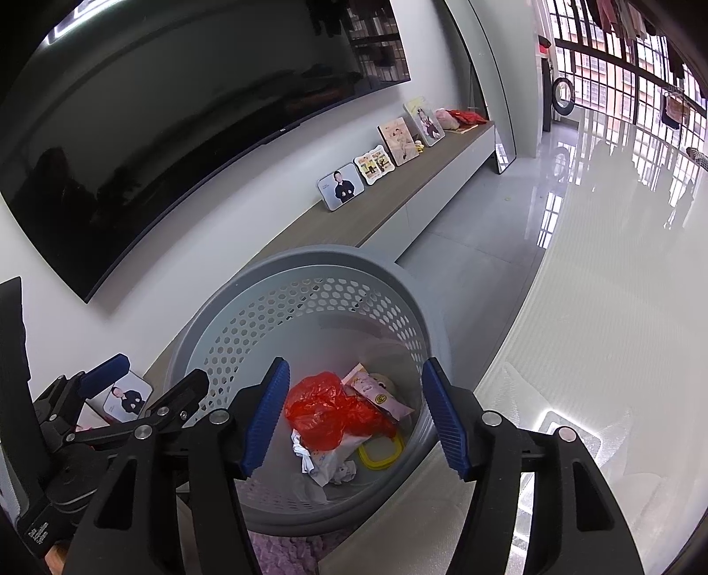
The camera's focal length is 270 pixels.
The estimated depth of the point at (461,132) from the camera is 1.17 meters.
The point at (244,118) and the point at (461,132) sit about 1.12 meters from each other.
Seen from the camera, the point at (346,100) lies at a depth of 0.76 meters.
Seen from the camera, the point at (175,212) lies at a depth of 0.62 meters.
